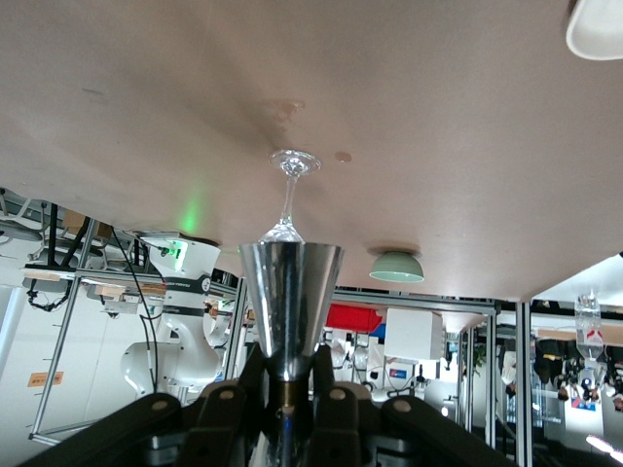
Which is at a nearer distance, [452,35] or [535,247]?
[452,35]

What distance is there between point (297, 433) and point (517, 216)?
58.2 centimetres

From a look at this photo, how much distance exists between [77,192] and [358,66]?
66.8 centimetres

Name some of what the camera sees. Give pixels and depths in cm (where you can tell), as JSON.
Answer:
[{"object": "glass", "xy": [290, 199]}, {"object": "metal cone-shaped cup", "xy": [290, 297], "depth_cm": 12.9}]

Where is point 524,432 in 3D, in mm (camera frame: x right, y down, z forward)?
(751, 699, 1339)

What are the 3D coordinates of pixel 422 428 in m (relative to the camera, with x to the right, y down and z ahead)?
(0.029, 0.051, 0.099)

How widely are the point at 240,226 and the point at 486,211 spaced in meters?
0.510

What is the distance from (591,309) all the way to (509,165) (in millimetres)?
1091

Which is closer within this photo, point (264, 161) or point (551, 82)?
point (551, 82)

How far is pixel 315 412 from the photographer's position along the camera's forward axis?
0.356 ft

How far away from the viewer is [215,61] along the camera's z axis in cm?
32.5

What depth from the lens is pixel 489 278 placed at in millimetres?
1113

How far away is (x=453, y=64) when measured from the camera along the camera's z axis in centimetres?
29.4

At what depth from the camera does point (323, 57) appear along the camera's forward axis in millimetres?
306

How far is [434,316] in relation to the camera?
2291 mm

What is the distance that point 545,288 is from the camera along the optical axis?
1164mm

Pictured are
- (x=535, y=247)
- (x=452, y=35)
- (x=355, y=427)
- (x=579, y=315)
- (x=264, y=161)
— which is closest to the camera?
(x=355, y=427)

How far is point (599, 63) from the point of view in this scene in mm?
277
